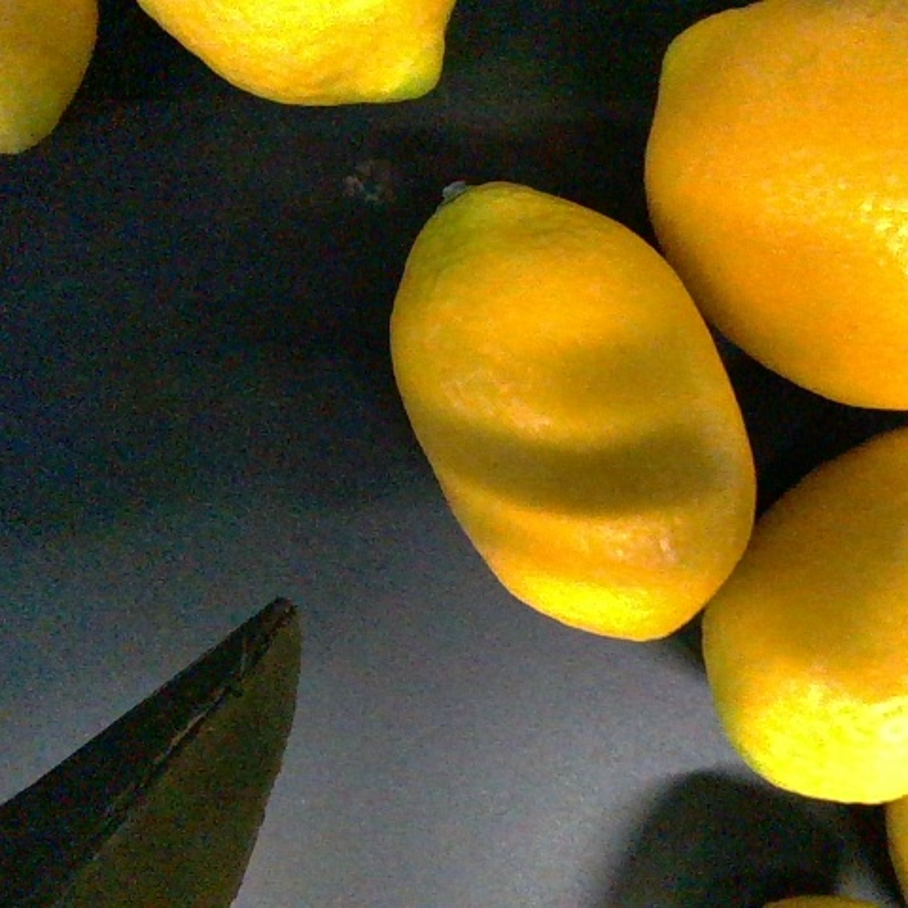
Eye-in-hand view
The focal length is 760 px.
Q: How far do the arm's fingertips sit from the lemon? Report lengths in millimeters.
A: The lemon is 34 millimetres away.
